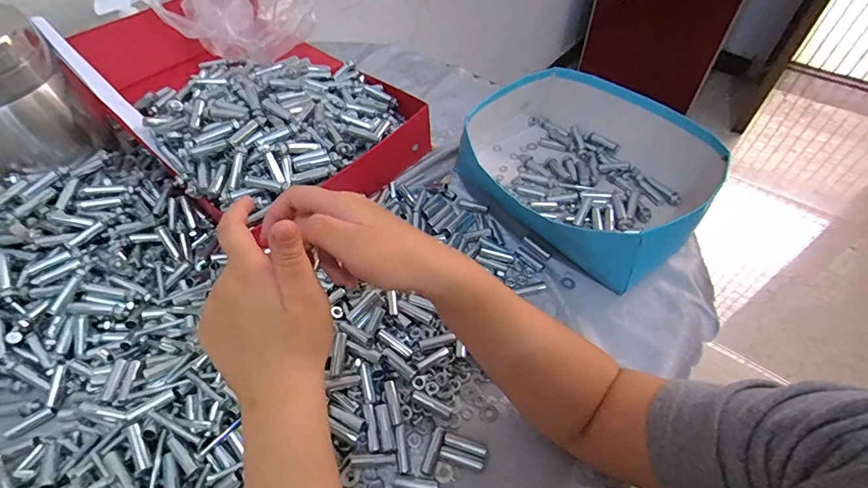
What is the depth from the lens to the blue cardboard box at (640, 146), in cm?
55.0
